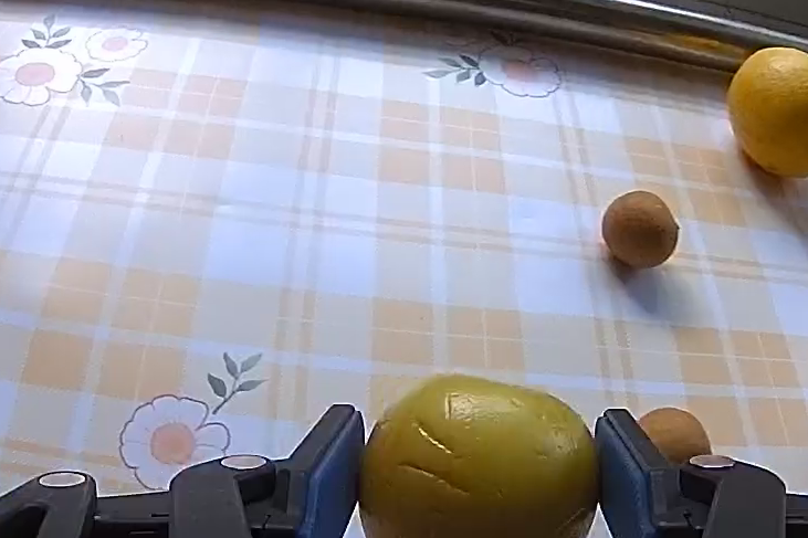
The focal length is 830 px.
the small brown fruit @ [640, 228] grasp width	2.8 centimeters.
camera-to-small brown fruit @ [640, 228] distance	29.4 centimeters.
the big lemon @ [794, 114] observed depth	33.7 centimeters.
